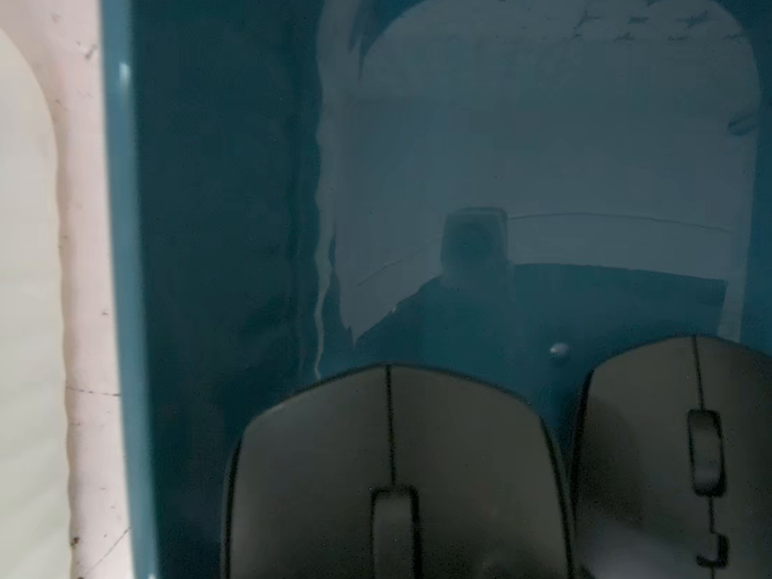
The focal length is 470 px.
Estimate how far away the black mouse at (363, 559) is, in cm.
7.2
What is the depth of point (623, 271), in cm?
12.4
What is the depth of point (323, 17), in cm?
12.3
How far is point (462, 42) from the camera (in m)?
0.122
